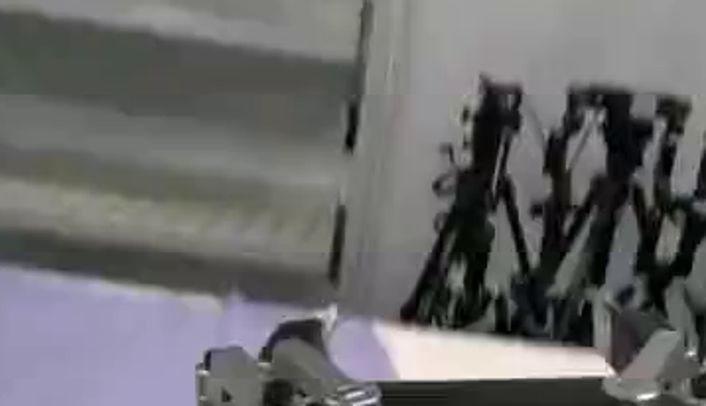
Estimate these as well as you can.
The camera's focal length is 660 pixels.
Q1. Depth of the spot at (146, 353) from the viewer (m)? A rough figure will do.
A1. 0.55 m

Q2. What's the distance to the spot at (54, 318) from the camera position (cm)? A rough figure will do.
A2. 59 cm

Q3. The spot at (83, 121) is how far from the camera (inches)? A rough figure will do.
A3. 56 in

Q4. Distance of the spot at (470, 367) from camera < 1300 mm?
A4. yes

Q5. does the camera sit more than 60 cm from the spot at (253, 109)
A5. yes

